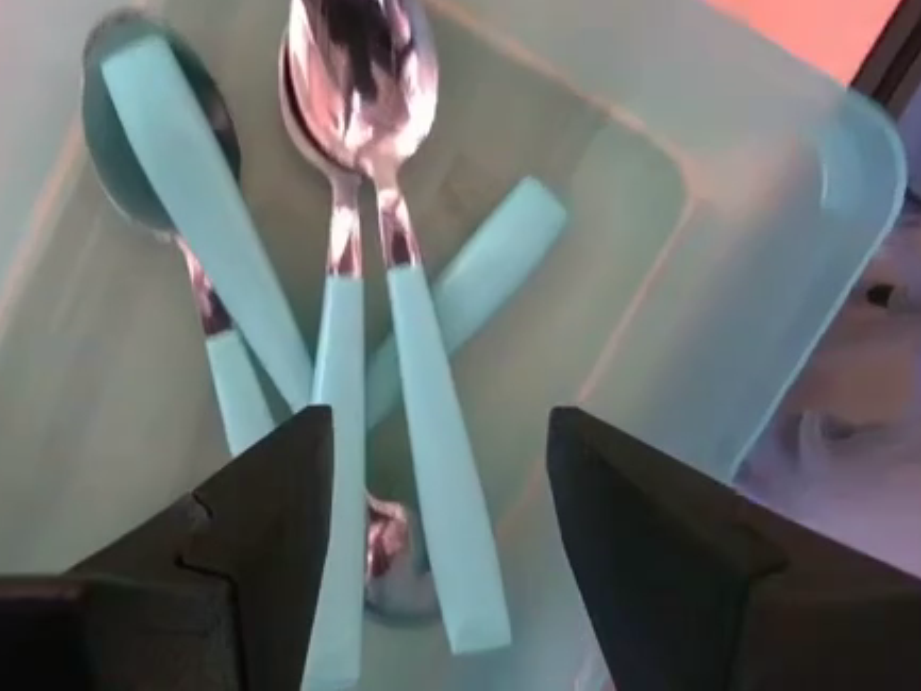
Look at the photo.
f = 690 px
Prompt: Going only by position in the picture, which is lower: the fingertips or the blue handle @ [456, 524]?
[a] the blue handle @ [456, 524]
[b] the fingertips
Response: [a]

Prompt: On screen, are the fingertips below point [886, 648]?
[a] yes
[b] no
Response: [b]

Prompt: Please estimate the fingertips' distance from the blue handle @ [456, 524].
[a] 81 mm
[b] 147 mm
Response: [a]

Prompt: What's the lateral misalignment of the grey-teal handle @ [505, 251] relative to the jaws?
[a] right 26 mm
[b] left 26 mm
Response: [a]

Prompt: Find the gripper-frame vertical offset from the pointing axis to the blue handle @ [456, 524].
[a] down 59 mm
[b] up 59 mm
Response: [a]

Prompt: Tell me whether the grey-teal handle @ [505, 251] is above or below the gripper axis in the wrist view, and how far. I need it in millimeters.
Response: Up 4 mm

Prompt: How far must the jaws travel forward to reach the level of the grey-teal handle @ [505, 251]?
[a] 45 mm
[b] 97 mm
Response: [b]

